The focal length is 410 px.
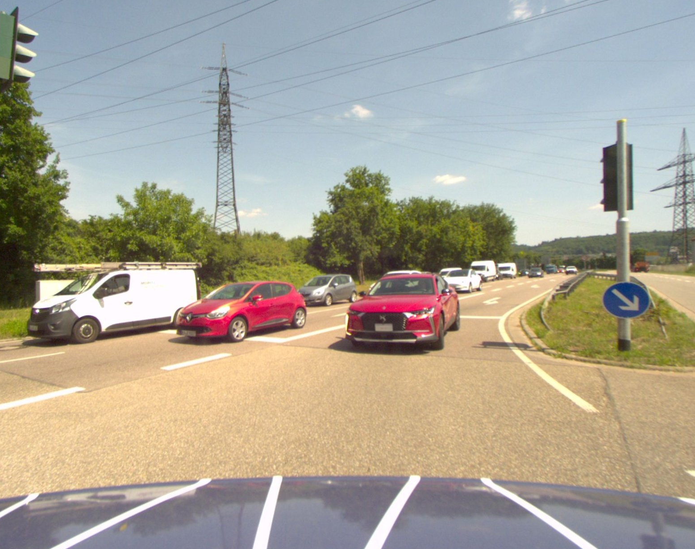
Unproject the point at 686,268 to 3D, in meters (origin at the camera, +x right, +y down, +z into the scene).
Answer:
(61.92, -1.09, 88.73)

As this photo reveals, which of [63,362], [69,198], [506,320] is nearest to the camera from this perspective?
[63,362]

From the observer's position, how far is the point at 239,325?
369 inches

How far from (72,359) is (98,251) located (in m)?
21.0

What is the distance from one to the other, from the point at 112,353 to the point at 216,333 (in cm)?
254

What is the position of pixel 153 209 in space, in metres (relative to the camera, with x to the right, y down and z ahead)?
(-12.78, -4.31, 24.83)

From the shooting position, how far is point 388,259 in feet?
203

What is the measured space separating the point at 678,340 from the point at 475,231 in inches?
2123

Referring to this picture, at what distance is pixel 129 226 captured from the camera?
2508 cm

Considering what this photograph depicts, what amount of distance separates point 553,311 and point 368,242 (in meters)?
22.9

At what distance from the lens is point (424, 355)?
26.9ft

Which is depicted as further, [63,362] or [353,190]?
[353,190]

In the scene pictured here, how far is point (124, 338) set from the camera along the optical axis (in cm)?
1111

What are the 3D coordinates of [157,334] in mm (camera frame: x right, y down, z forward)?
(-5883, 1866, 11698)

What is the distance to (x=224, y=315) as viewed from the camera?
9177mm

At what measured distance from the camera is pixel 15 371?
6.92 metres

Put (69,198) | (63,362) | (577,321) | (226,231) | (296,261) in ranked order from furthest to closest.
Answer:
(296,261), (226,231), (69,198), (577,321), (63,362)

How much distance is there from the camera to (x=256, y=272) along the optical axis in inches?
1428

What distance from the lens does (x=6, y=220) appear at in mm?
16047

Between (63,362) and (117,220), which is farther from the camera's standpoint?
(117,220)

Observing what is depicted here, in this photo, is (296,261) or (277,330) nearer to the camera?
(277,330)

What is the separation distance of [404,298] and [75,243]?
23.6 m

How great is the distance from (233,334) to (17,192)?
16.3m
